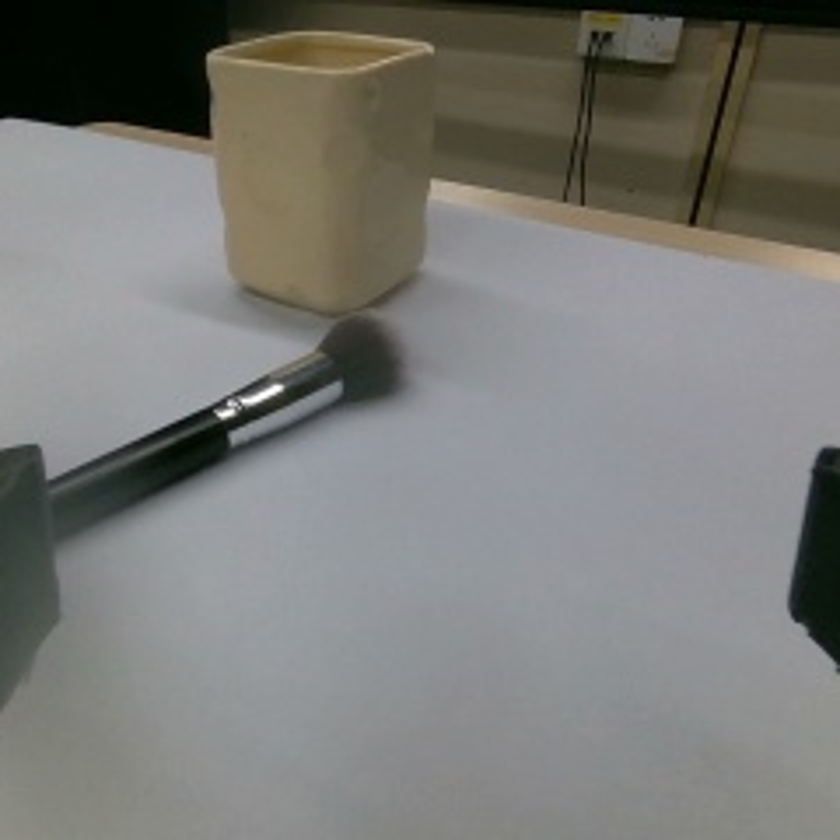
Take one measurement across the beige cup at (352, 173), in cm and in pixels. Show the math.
Physical span ~ 9.6 cm
Opposite edges: (218, 173), (428, 173)
Span in pixels = 428 - 218 = 210 px
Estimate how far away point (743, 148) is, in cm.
134.7
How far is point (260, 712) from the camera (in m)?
0.186
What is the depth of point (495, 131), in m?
1.539
